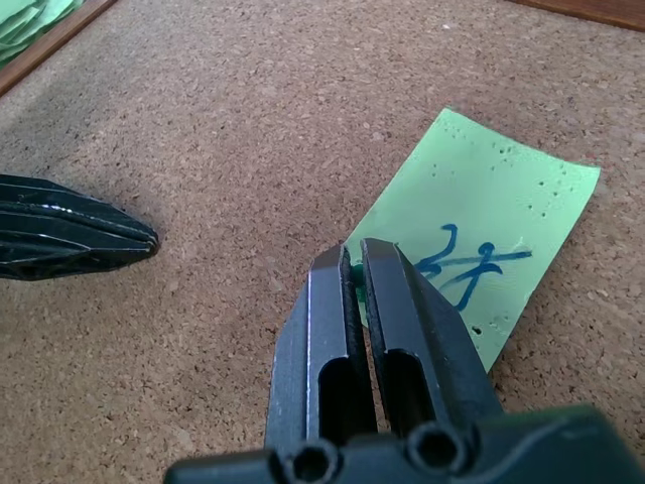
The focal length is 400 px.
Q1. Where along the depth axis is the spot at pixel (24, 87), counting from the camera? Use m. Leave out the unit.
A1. 0.209

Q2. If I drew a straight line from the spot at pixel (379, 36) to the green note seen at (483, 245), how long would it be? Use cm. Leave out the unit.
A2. 10.5

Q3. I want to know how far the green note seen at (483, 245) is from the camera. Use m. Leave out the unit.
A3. 0.117

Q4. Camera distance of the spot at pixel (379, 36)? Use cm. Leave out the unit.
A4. 16.8

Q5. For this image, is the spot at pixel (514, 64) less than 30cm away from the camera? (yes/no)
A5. yes

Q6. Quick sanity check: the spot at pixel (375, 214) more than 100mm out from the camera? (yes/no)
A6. yes

